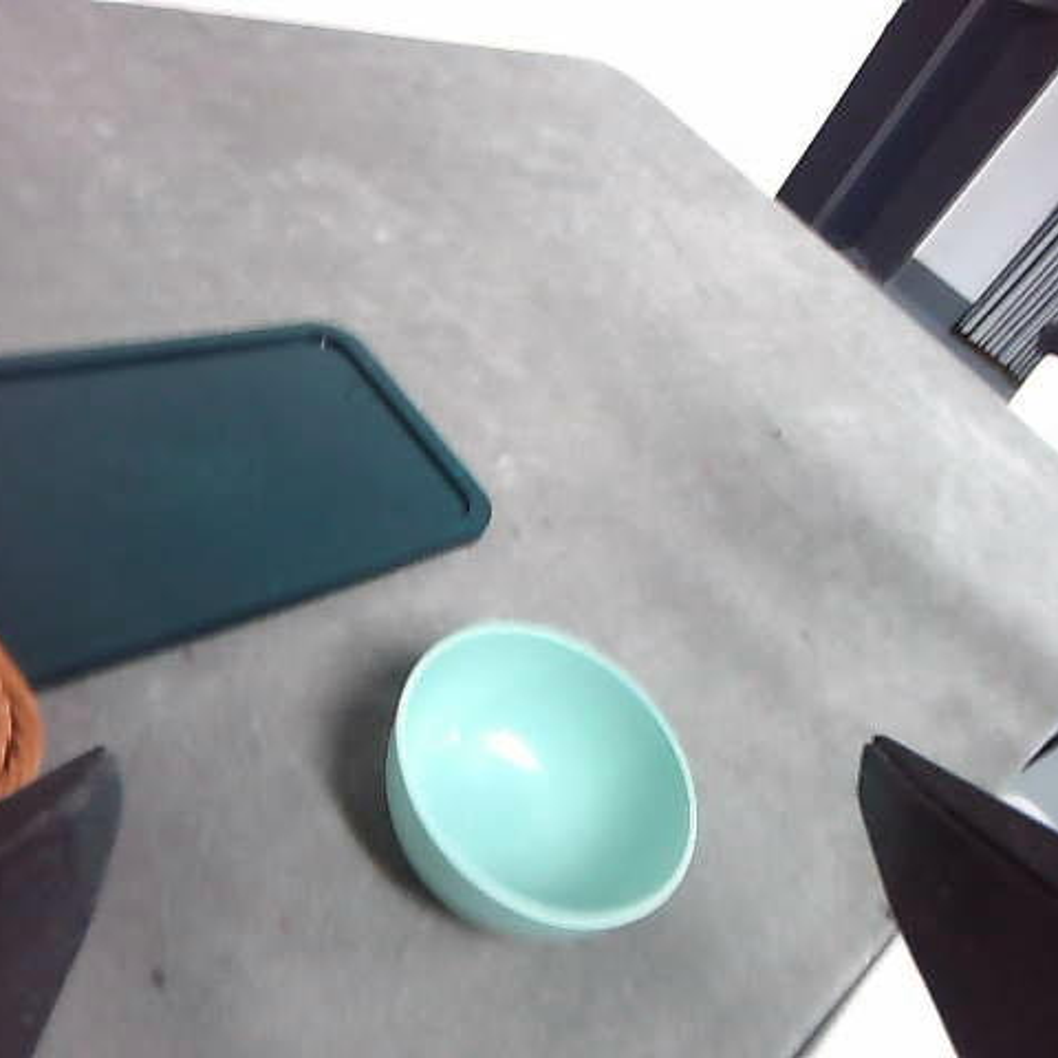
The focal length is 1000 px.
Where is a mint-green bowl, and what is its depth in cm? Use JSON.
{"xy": [543, 776], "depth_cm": 41.4}
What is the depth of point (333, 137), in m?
0.72
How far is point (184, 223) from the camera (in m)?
0.58
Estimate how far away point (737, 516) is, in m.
0.62
